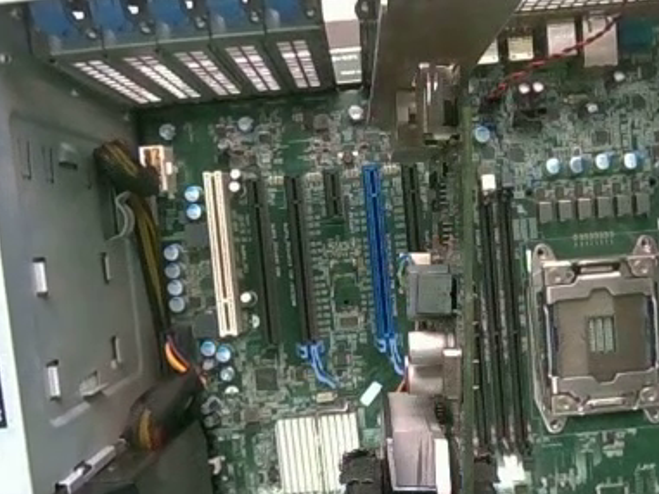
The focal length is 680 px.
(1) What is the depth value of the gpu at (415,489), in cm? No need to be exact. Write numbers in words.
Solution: Twelve centimetres.
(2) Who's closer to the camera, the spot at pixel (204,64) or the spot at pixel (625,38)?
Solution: The spot at pixel (204,64).
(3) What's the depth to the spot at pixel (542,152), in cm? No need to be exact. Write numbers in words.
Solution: Thirty-six centimetres.
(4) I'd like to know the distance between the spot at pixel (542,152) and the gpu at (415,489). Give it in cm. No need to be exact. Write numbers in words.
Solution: Twenty-seven centimetres.
